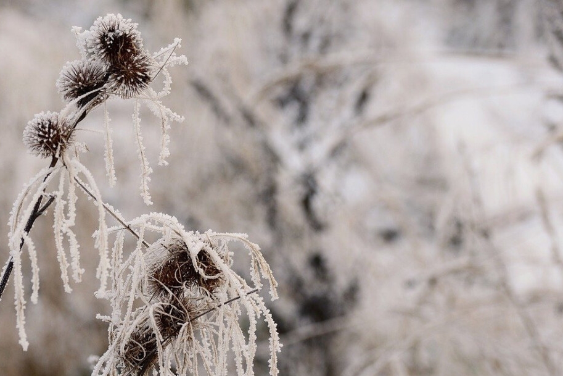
(1) Please report the distance between the lens and point (65, 125). (in inches)
Solution: 9.7
(2) Find the distance between the cluster of seed heads @ (93, 81) and the camera. (in inches)
Solution: 9.9
(3) If I'm looking through this camera, how far away is the spiky thistle head @ (182, 269) in inches?
Solution: 11.0
(4) How far from the camera would you say point (216, 360) is in inches?
Solution: 11.0
(5) I'm wondering how far the spiky thistle head @ (182, 269) is from the cluster of seed heads @ (93, 81). (in inches)
Solution: 3.2
